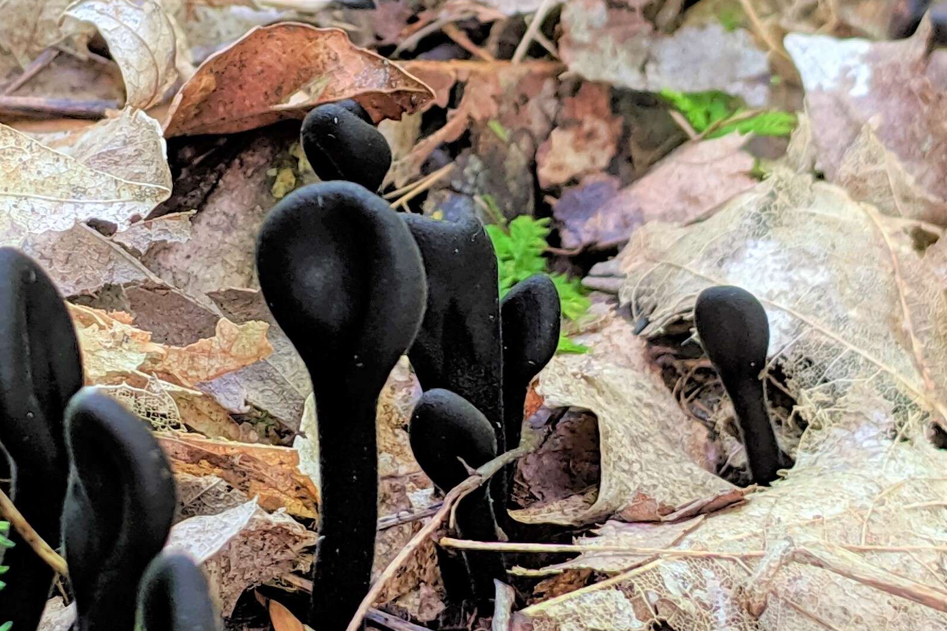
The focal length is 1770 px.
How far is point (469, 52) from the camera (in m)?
0.30
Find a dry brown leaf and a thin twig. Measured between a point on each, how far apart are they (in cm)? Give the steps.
Dry brown leaf: pixel (290, 81), depth ≈ 25.0 cm
Thin twig: pixel (381, 585), depth ≈ 18.7 cm
Offset in the image plane ≈ 6.6 cm
Depth offset = 25.0 − 18.7 = 6.3 cm
Straight-line distance = √(offset in the image plane² + depth offset²) = √(6.6² + 6.3²) = 9.1 cm
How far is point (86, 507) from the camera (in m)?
0.17
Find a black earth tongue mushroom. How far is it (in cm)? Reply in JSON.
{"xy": [344, 356], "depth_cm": 17.5}
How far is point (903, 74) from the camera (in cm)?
29.5
